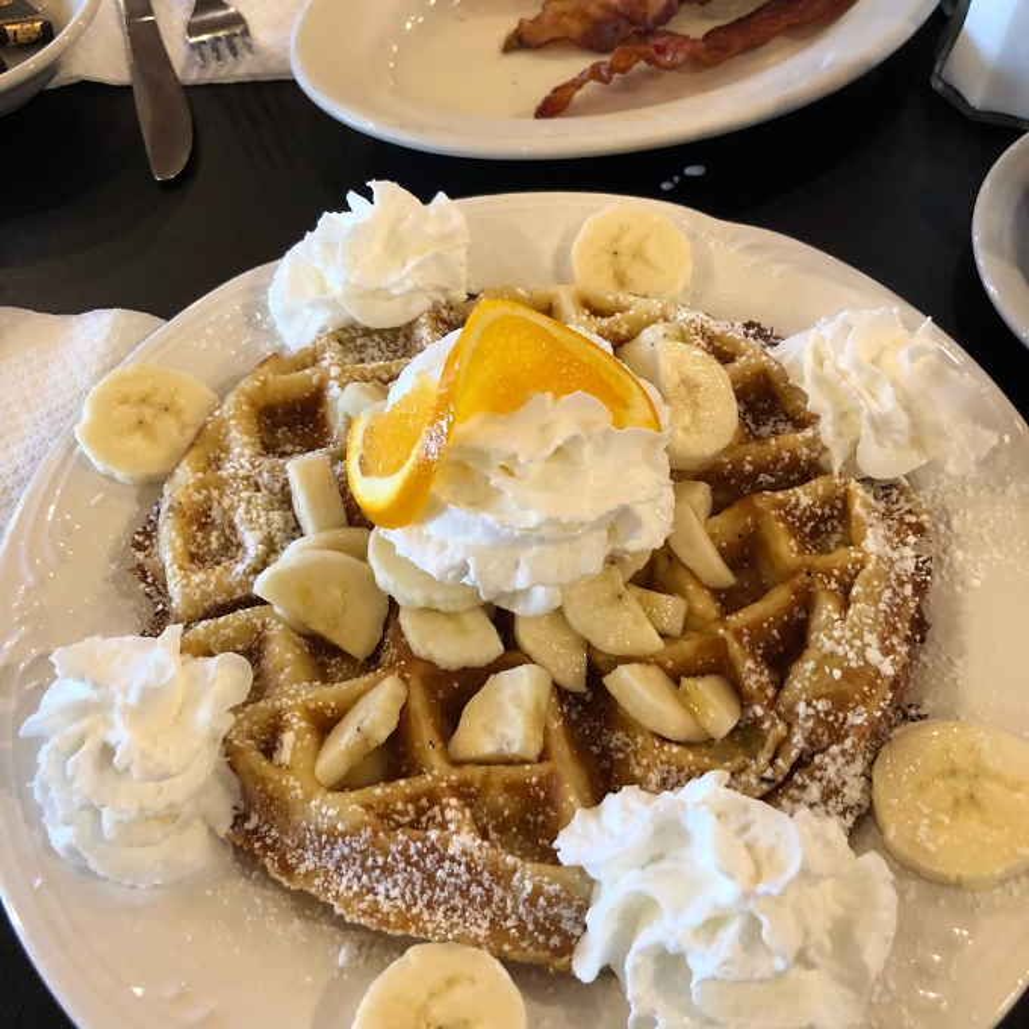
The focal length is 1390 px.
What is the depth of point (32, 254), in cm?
48.4
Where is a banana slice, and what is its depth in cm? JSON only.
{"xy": [143, 421], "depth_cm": 37.5}
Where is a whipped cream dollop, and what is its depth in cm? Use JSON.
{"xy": [536, 495], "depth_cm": 29.7}
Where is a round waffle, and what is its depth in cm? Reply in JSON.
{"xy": [512, 814], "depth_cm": 30.7}
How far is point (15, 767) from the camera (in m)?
0.323
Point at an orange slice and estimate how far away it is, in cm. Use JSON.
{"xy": [477, 388], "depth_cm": 29.1}
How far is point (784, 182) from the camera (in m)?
0.472
